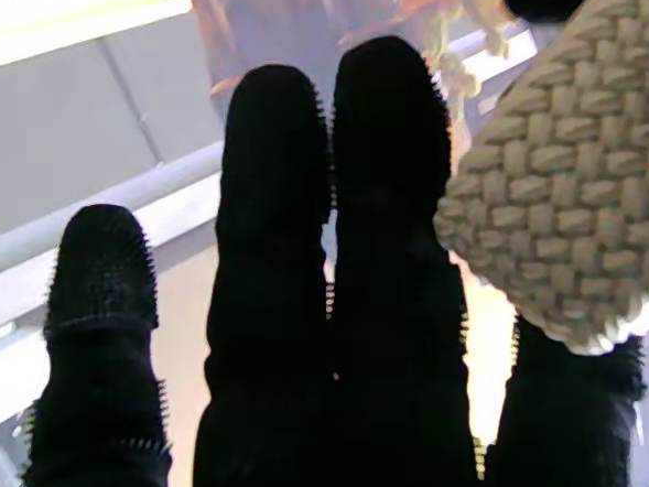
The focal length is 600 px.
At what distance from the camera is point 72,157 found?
14.40 inches

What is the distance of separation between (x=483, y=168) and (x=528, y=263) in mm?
16

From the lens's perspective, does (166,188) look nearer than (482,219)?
No

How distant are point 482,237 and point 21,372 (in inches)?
13.20

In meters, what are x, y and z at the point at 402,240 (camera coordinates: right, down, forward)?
(0.014, -0.001, 0.104)

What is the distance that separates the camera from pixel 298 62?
1.459ft

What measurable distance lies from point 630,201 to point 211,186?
1.153 ft

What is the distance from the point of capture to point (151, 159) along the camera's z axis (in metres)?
0.390

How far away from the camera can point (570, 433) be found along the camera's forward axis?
0.104 m

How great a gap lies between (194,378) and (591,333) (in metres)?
0.352

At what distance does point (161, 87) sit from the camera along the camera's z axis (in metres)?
0.393

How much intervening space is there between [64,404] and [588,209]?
0.093 m

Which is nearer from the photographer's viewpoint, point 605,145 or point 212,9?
point 605,145

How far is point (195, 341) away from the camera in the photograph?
407mm

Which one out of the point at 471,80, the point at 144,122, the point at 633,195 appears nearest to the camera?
the point at 633,195

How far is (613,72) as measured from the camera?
0.079 meters

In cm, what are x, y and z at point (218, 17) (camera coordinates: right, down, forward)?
(-7.2, -15.7, 41.3)

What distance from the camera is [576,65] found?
0.081m

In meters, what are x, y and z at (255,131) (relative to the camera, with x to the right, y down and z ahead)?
(-0.012, -0.019, 0.104)

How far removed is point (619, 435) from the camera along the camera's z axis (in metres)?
0.105

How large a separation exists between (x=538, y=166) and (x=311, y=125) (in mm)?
40

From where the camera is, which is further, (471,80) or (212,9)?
(471,80)

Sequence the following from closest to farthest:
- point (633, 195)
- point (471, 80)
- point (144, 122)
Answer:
point (633, 195) < point (144, 122) < point (471, 80)
